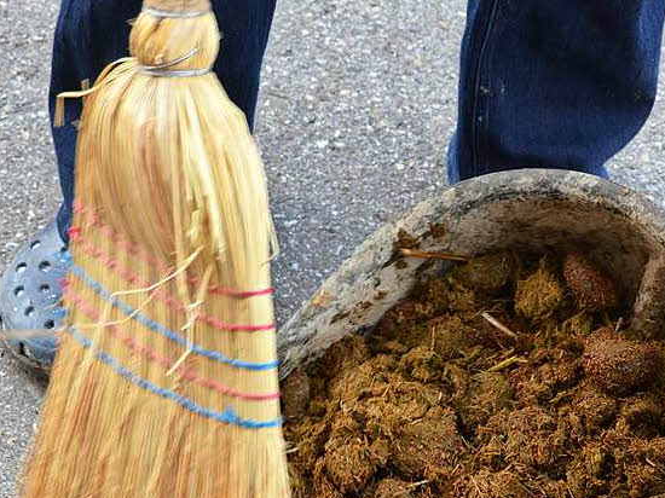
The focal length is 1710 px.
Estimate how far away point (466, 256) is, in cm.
106.9
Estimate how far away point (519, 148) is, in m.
1.139
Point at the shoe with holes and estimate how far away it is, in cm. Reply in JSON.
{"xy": [34, 297], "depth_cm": 115.8}
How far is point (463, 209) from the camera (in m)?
1.023
